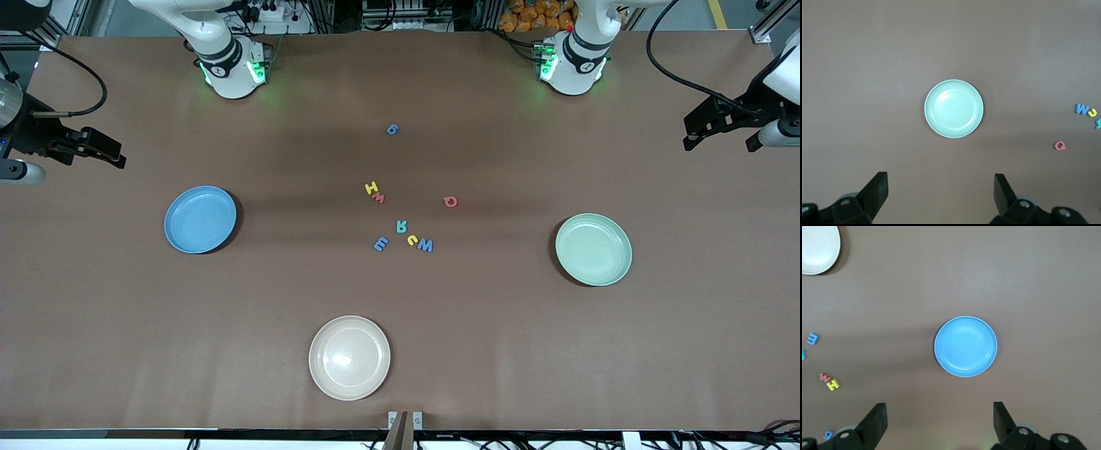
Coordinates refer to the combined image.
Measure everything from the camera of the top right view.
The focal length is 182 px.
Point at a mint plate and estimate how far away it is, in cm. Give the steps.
Location: (954, 108)
Edges: (924, 108), (983, 108)
Size in the image = 983 - 924 = 59 px
Actual size ≈ 20.1 cm
Depth = focal length · actual size / size in the image = 182 · 20.1 / 59 = 62.0 cm
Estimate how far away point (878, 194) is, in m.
0.132
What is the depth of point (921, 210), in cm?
68.4
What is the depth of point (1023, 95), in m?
0.623
